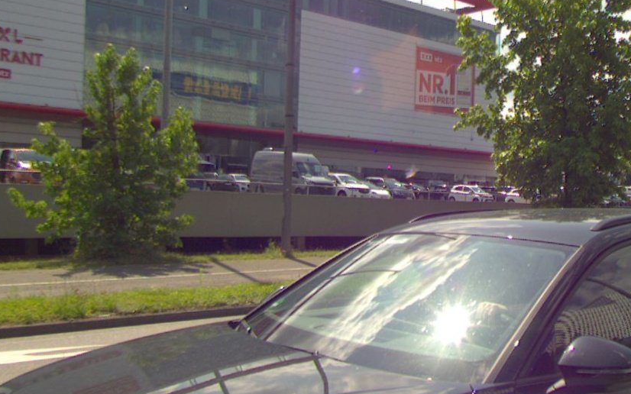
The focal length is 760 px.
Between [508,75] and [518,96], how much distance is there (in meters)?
0.93

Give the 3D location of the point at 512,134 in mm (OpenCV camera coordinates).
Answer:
(6828, -2071, 25647)

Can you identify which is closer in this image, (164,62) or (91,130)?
(91,130)

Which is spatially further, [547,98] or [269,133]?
[269,133]

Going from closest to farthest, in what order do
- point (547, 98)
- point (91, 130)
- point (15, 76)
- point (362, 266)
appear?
point (362, 266), point (91, 130), point (547, 98), point (15, 76)

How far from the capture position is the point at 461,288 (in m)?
4.05

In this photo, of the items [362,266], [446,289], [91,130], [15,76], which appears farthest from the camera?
[15,76]

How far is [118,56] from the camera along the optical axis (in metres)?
16.0

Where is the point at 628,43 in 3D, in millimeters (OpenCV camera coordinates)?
(10230, -4810, 23797)

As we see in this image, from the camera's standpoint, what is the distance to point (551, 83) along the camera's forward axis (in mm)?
23236

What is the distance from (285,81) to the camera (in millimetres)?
17108

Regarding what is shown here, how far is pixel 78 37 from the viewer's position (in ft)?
240

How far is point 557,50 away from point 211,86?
6114cm

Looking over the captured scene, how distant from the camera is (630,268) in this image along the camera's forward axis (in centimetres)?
299

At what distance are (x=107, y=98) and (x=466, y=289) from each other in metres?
13.2

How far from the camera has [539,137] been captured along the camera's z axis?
84.9 feet

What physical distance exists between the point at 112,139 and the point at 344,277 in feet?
43.2

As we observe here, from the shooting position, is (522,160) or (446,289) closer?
(446,289)

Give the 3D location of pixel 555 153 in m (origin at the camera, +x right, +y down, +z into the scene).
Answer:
(7.53, -1.31, 23.00)

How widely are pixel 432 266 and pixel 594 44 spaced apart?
23103 mm

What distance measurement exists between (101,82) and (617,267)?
1452 centimetres

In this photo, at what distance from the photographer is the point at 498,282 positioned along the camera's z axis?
3.80 m

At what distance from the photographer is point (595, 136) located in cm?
2208
